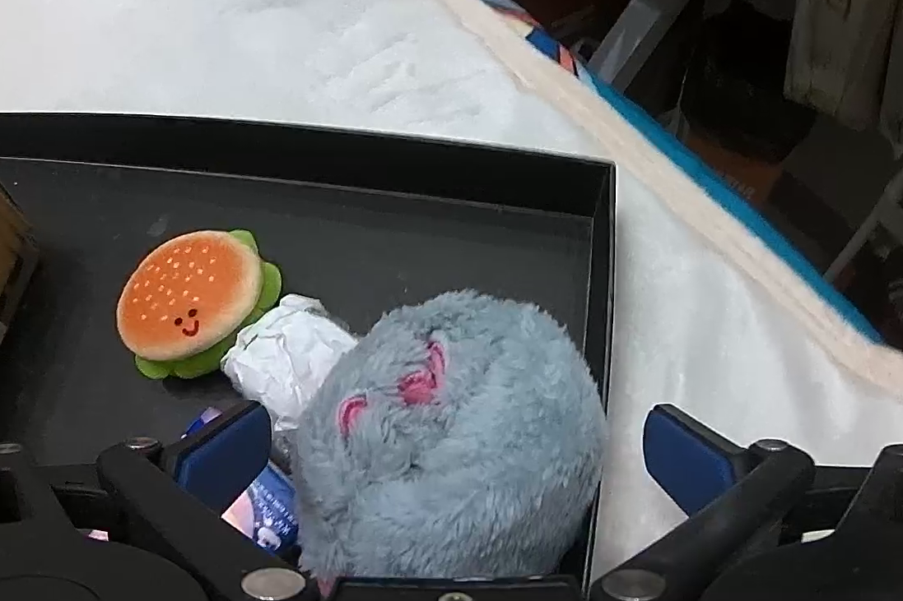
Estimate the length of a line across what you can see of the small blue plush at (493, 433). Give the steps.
Physical span ≈ 8.0 cm
Opposite edges: (292, 441), (605, 429)
Apparent span = sqrt((605 - 292)^2 + (441 - 429)^2) = 313 px
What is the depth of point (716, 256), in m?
0.227
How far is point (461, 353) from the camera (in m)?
0.151
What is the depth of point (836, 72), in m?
0.455
